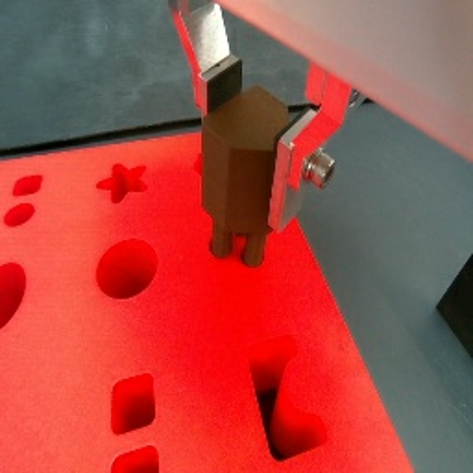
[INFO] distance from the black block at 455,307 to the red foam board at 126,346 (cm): 22.5
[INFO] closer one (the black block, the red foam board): red foam board
